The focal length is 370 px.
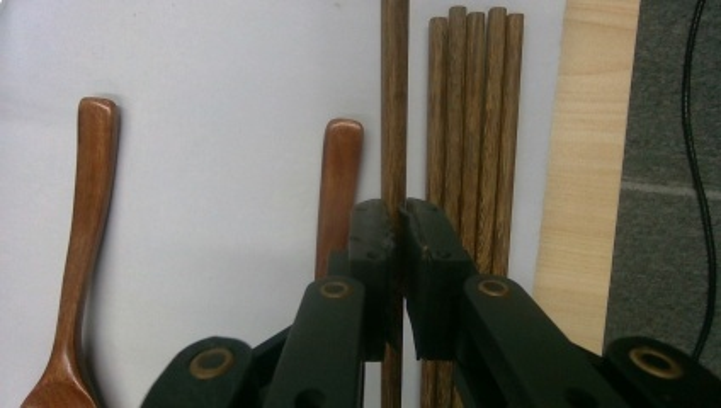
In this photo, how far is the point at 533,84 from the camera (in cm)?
15.0

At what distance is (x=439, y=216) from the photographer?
0.093 meters

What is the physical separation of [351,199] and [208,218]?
0.206 feet

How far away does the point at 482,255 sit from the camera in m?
0.144

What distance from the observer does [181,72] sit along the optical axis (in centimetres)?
16.1

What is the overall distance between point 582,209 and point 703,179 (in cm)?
90.9

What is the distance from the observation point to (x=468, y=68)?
0.145 meters

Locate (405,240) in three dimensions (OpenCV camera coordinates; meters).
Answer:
(0.011, 0.009, 0.094)

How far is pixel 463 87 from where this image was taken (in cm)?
14.5

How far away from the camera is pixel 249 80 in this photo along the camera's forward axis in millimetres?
158

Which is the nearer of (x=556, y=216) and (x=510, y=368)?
(x=510, y=368)

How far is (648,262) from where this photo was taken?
806 millimetres

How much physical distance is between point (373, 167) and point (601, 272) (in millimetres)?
111

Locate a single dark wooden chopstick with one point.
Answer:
(393, 102)

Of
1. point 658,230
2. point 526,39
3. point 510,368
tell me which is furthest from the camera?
point 658,230

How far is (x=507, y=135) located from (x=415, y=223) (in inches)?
2.93

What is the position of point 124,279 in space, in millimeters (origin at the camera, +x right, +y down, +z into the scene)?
(-103, 33, 161)

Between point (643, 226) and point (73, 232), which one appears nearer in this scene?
point (73, 232)
